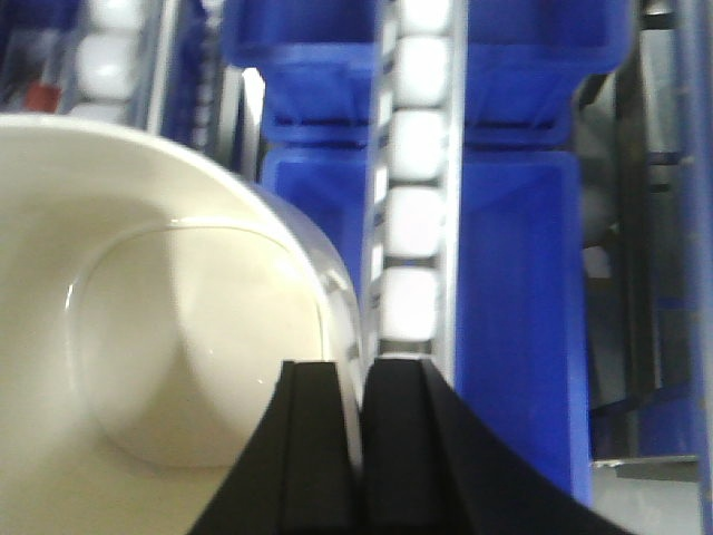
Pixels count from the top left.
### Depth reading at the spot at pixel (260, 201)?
116 millimeters.

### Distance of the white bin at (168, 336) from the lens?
178 millimeters.

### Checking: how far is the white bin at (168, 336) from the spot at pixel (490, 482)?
132 millimeters.

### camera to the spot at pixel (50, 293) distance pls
164 millimeters.

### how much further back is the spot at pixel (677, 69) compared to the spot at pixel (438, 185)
55 millimeters.

